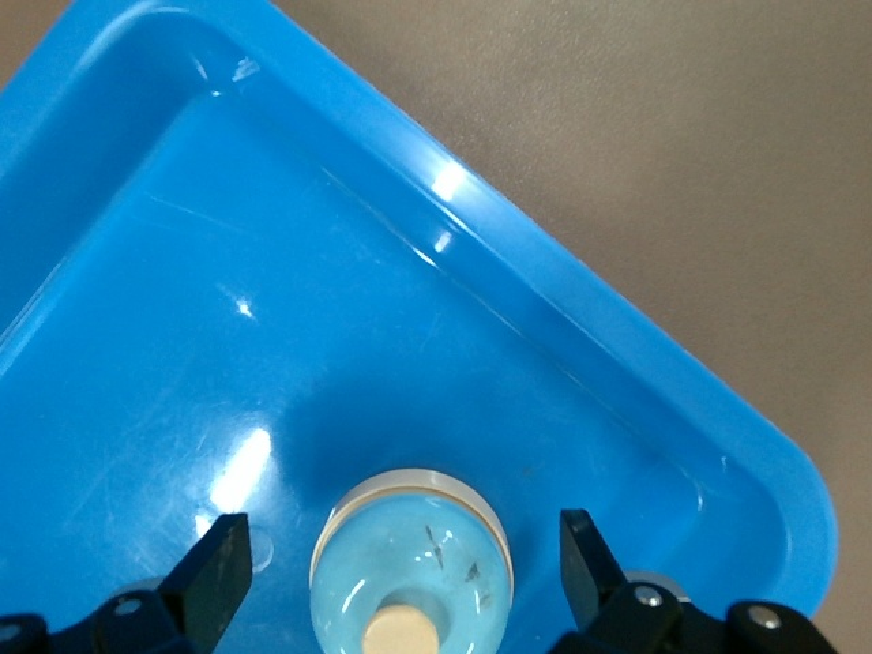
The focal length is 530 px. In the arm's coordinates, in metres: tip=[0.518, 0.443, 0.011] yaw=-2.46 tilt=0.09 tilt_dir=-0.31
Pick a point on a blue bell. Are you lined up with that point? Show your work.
Blue bell: pixel (412, 562)
Going straight down, the gripper lands at: (404, 521)
Gap right in the image ≈ 0.004 m
Gap up in the image ≈ -0.005 m
Image right, in the arm's axes = (cos(yaw), sin(yaw)) = (cos(-2.46), sin(-2.46)) = (-0.777, -0.630)
Image up, in the arm's axes = (-sin(yaw), cos(yaw)) = (0.630, -0.777)
Move = gap right * image right + gap up * image up = 0.004 * (-0.777, -0.630) + (-0.005) * (0.630, -0.777) = (-0.006, 0.001) m
New position = tip + move = (0.518, 0.443) + (-0.006, 0.001) = (0.512, 0.444) m
Length of the move = sqrt((-0.006)^2 + 0.001^2) = 0.006 m
Lined up (within 0.02 m)? 0.006 < 0.02, so yes
